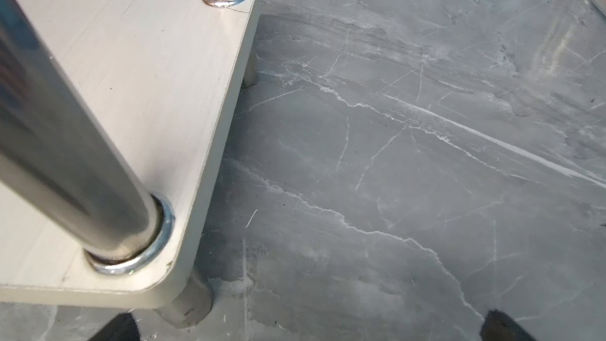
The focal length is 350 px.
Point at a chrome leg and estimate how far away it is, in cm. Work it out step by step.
Position in the image: (187, 310)
Endpoints: (170, 324), (207, 284)
Apparent span = sqrt((207 - 170)^2 + (324 - 284)^2) = 54 px
Actual span: about 2.4 cm
Depth = focal length * actual span / apparent span = 350 * 2.4 / 54 = 15.6 cm
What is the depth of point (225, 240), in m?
0.19
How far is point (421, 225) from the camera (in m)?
0.19
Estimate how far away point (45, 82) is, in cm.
7.6
